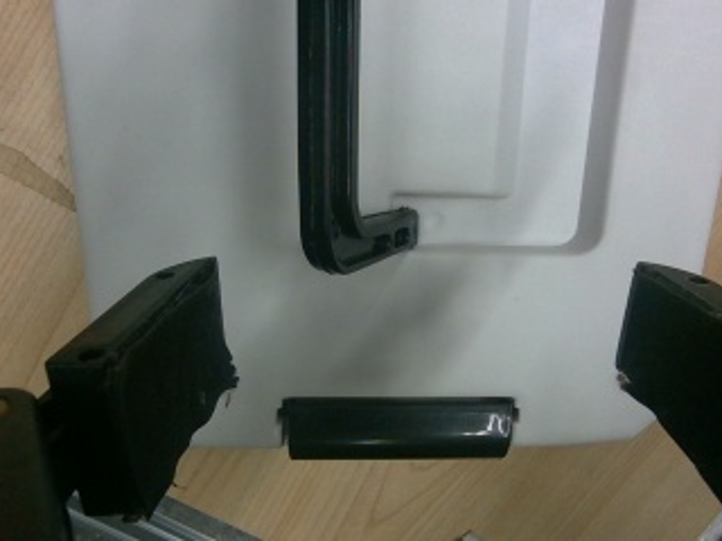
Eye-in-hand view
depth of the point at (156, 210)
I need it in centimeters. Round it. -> ~13 centimetres.
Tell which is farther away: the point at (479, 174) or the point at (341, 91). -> The point at (479, 174).
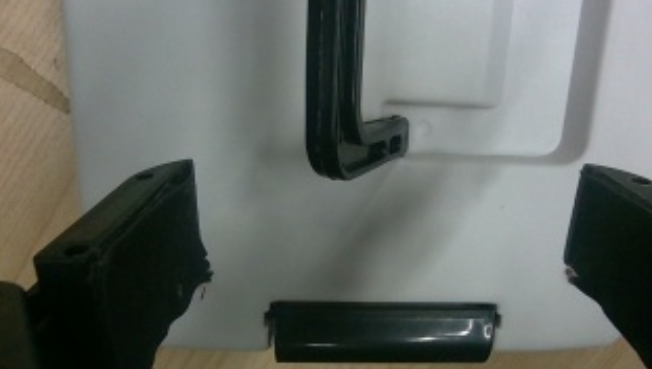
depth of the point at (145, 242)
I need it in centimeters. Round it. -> ~8 centimetres.
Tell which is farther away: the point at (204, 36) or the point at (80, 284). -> The point at (204, 36).
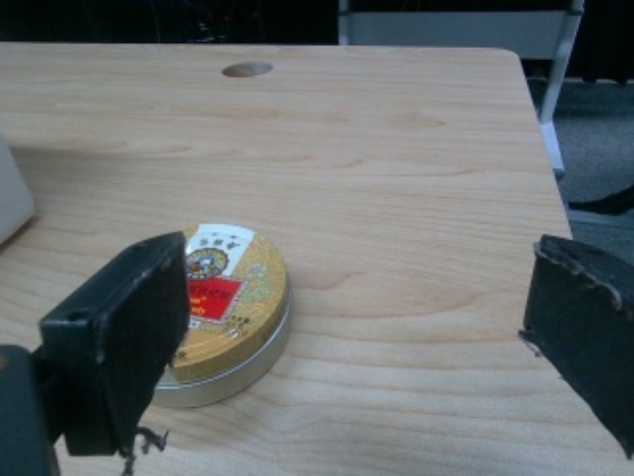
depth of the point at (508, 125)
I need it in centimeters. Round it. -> ~29 centimetres.
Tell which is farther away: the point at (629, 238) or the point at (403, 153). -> The point at (629, 238).
